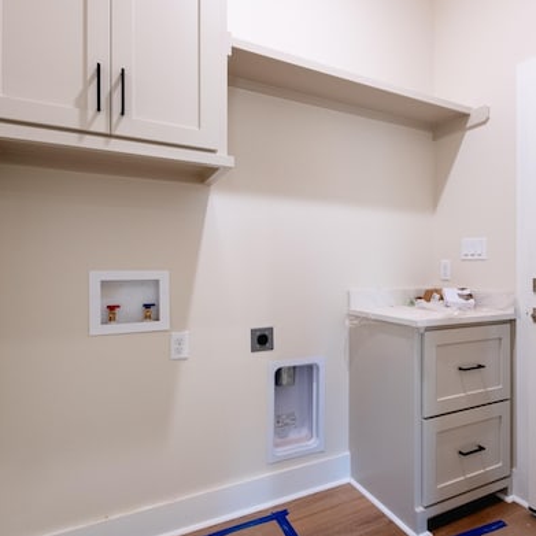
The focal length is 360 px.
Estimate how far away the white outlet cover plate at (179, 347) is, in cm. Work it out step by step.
Endpoints: (179, 331), (179, 360)
True size ≈ 13.0 cm
Apparent size = 360 − 331 = 29 px
Depth = focal length × true size ÷ apparent size = 360 × 13.0 ÷ 29 = 161.4 cm
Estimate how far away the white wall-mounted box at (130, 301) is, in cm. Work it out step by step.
Endpoints: (88, 304), (170, 304)
True size ≈ 35.4 cm
Apparent size = 170 − 88 = 82 px
Depth = focal length × true size ÷ apparent size = 360 × 35.4 ÷ 82 = 155.4 cm
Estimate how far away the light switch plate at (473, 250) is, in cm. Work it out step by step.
Endpoints: (460, 249), (486, 249)
True size ≈ 15.2 cm
Apparent size = 486 − 460 = 26 px
Depth = focal length × true size ÷ apparent size = 360 × 15.2 ÷ 26 = 210.5 cm
